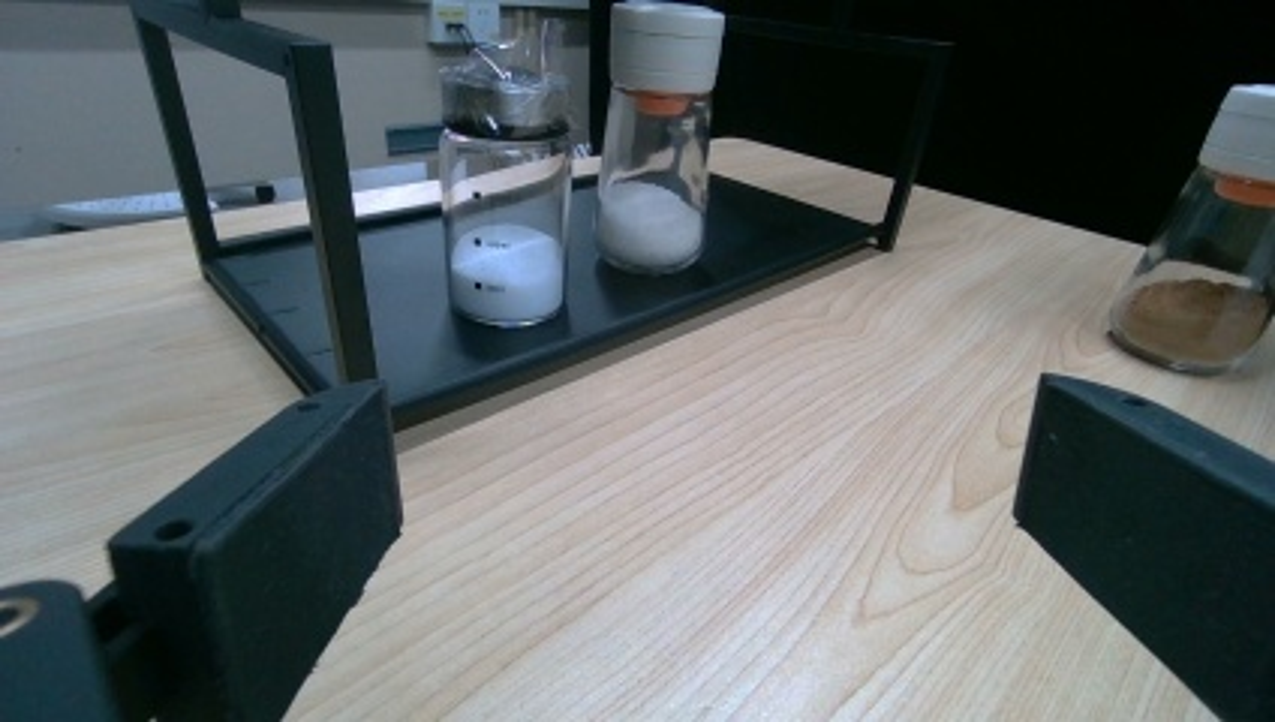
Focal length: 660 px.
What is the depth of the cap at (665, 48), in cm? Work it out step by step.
Real span ~ 6.4 cm
Edges: (611, 48), (720, 48)
Span in pixels = 720 - 611 = 109 px
Depth = focal length * real span / span in pixels = 660 * 6.4 / 109 = 38.8 cm
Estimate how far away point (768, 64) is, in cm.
117.9
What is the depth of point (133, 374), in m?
0.326
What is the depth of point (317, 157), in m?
0.228
